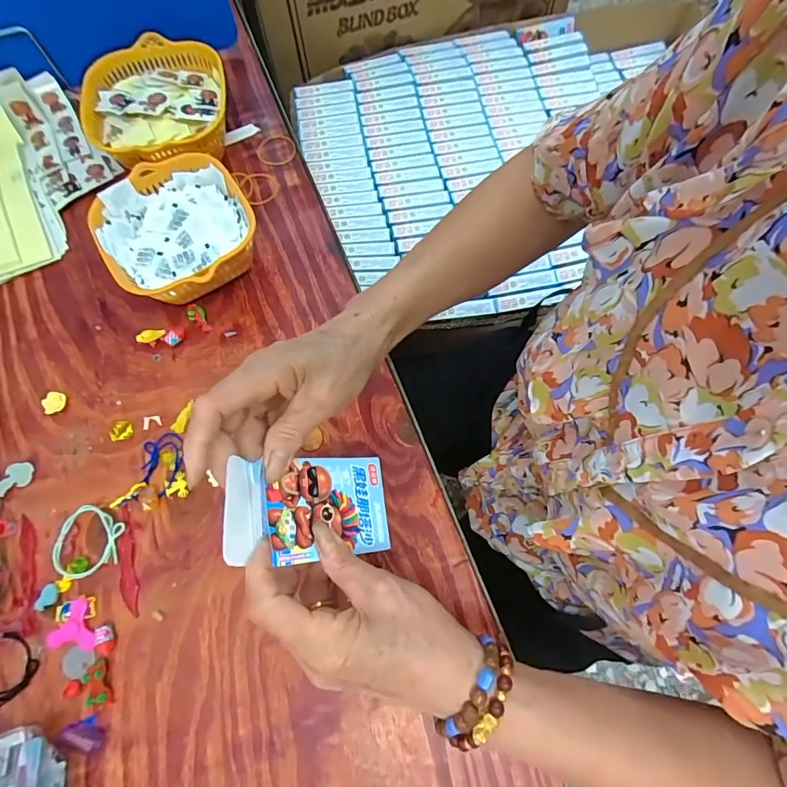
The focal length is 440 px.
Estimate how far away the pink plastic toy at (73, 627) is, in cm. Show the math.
Edges: (82, 596), (82, 650)
Real size: about 4.3 cm
Size in the image = 650 - 596 = 54 px
Depth = focal length * real size / size in the image = 440 * 4.3 / 54 = 35.0 cm
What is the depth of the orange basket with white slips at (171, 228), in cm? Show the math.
Edges: (105, 264), (242, 190)
Real size: about 15.4 cm
Size in the image = sqrt((242 - 105)^2 + (264 - 190)^2) = 156 px
Depth = focal length * real size / size in the image = 440 * 15.4 / 156 = 43.4 cm
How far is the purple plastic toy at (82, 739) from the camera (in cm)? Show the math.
Edges: (59, 737), (105, 737)
Real size: about 3.4 cm
Size in the image = 105 - 59 = 46 px
Depth = focal length * real size / size in the image = 440 * 3.4 / 46 = 32.5 cm
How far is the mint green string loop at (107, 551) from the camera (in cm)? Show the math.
Edges: (87, 504), (87, 577)
Real size: about 6.1 cm
Size in the image = 577 - 504 = 73 px
Depth = focal length * real size / size in the image = 440 * 6.1 / 73 = 36.8 cm
